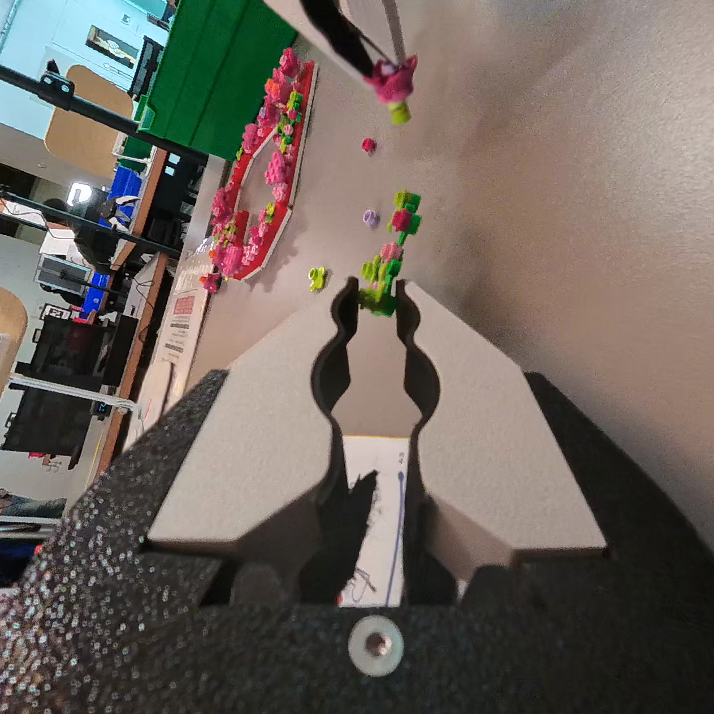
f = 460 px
Quick one: the grey table located at x=680, y=198 or the green sprig located at x=381, y=280, which is farther out from the camera? Reply in plain English. -> The green sprig is more distant.
Quick one: the flower located at x=394, y=80 or the surface at x=224, y=47, which is farther out from the camera? Reply in plain English. -> The surface at x=224, y=47 is more distant.
Quick one: the green box located at x=211, y=69 or the surface at x=427, y=151, which is farther out from the camera? Reply in plain English. -> The green box located at x=211, y=69 is more distant.
Quick one: the surface at x=604, y=263 or the surface at x=526, y=186, which is farther out from the camera? Reply in plain English. -> The surface at x=526, y=186 is more distant.
Quick one: the surface at x=431, y=320 or the surface at x=432, y=269, which is farther out from the camera? Reply in plain English. -> The surface at x=432, y=269 is more distant.
